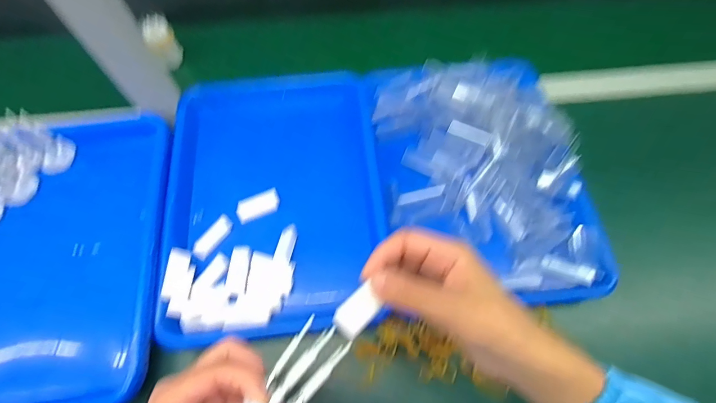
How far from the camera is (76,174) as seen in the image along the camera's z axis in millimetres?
467

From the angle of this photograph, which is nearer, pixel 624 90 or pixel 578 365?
pixel 578 365

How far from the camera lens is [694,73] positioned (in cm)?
55.2

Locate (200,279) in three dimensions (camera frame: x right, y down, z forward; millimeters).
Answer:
(-172, 85, 396)

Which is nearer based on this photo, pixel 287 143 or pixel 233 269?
pixel 233 269

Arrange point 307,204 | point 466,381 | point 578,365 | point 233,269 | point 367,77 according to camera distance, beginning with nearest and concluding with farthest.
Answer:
point 578,365, point 466,381, point 233,269, point 307,204, point 367,77

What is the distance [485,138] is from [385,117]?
132mm

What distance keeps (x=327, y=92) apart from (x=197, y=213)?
23.2 centimetres

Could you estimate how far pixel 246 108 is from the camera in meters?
0.496

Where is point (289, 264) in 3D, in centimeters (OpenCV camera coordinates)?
(-7.5, 6.9, 39.5)

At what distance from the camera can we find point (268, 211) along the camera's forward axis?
438 millimetres

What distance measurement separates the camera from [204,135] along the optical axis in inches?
19.07

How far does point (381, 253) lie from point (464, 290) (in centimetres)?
6.1

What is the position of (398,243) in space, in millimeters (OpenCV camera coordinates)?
(29, 30, 262)

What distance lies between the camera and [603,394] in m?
0.226

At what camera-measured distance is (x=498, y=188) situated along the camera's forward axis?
424 millimetres

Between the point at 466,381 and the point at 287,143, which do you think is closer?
the point at 466,381

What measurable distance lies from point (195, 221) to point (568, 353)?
0.395 m

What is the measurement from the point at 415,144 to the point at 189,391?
1.180 feet

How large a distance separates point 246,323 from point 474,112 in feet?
1.201

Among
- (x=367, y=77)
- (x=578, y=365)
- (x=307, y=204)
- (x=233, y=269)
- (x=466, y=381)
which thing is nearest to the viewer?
(x=578, y=365)

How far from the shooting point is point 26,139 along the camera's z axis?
0.439 m

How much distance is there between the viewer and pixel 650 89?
54.0cm
